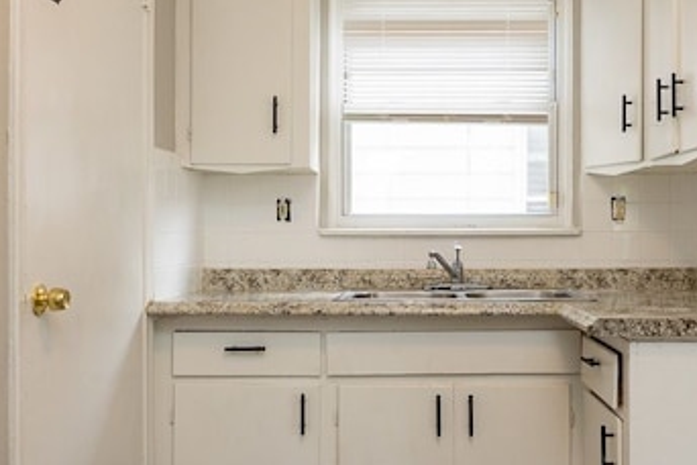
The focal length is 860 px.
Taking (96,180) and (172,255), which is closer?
(96,180)

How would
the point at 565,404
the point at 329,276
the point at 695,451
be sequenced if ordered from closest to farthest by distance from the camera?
the point at 695,451 < the point at 565,404 < the point at 329,276

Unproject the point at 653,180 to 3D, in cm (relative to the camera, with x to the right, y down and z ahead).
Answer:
(120, -20, 330)

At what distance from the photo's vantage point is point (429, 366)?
271cm

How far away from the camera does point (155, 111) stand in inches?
110

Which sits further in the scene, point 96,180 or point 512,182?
point 512,182

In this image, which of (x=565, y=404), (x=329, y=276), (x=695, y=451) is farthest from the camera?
(x=329, y=276)

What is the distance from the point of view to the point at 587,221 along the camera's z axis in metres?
3.32

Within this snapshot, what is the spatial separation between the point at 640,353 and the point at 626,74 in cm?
118

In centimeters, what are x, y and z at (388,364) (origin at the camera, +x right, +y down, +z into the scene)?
(13, 41, 272)

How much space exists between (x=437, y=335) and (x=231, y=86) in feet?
3.72

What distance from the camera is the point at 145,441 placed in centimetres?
272

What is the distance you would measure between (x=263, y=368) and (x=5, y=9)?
1375 mm

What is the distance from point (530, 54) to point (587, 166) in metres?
0.51

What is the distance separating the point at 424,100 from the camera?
340cm

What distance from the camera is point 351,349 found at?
8.94ft

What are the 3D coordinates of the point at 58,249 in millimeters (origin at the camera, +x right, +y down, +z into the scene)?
(-665, 39, 2026)

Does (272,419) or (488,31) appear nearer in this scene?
(272,419)

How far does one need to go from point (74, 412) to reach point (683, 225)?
7.64 ft

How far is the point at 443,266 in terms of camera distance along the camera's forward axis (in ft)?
10.7

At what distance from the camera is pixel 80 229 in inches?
85.5

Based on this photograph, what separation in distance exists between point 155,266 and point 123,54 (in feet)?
2.20

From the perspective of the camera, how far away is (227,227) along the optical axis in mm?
3395
